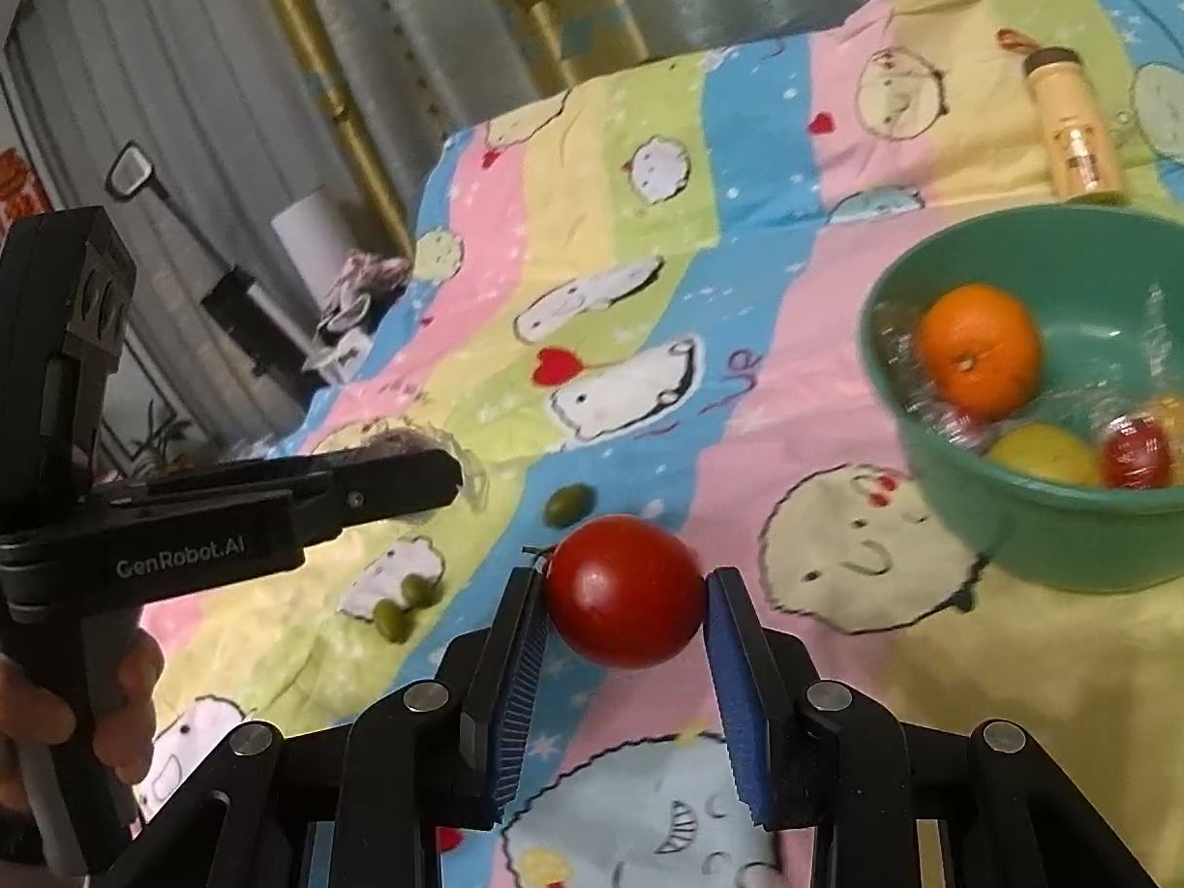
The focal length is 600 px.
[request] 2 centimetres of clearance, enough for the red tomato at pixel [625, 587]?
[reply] nope
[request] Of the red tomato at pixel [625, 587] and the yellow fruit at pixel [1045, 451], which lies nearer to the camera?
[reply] the red tomato
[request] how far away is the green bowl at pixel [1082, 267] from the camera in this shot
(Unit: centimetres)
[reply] 24.3 centimetres
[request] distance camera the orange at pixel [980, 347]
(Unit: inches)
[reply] 9.3 inches
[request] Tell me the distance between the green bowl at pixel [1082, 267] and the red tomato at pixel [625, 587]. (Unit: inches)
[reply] 12.0 inches
